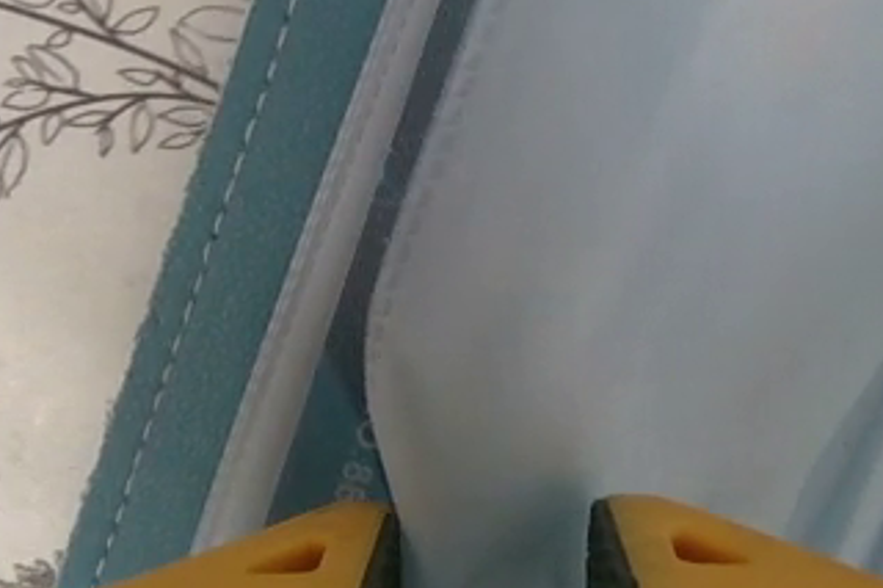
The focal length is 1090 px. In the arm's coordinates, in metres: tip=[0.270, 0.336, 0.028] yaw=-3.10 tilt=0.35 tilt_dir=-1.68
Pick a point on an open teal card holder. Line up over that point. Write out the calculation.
Open teal card holder: pixel (310, 48)
Where the gripper would land: (498, 554)
Error right in the picture ≈ -0.015 m
Error up in the picture ≈ 0.044 m
Picture right, in the arm's axes = (cos(yaw), sin(yaw)) = (cos(-3.10), sin(-3.10)) = (-0.999, -0.042)
Picture up, in the arm's axes = (-sin(yaw), cos(yaw)) = (0.042, -0.999)
Move = error right × picture right + error up × picture up = -0.015 × (-0.999, -0.042) + 0.044 × (0.042, -0.999) = (0.017, -0.043) m
Target = tip + move = (0.270, 0.336) + (0.017, -0.043) = (0.287, 0.293) m
Distance to move = √(0.017² + (-0.043)²) = 0.046 m
Lined up already (within 0.02 m)? 0.046 ≥ 0.02, so no
